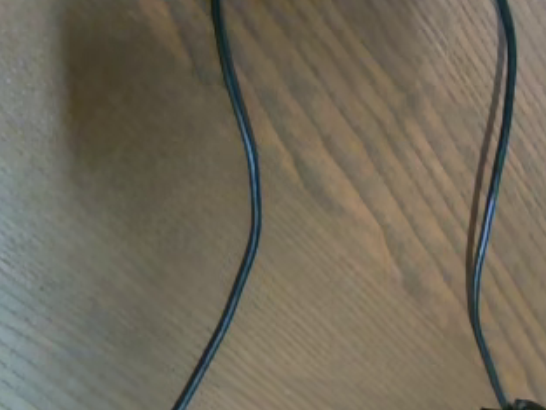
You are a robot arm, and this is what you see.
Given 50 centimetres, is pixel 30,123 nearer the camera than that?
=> yes
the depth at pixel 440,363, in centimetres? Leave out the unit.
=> 33.6
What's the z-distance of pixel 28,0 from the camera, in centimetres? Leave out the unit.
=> 21.3
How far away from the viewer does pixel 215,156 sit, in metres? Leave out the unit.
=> 0.256
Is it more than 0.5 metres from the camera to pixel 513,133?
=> no
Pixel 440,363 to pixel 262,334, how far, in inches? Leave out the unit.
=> 4.7
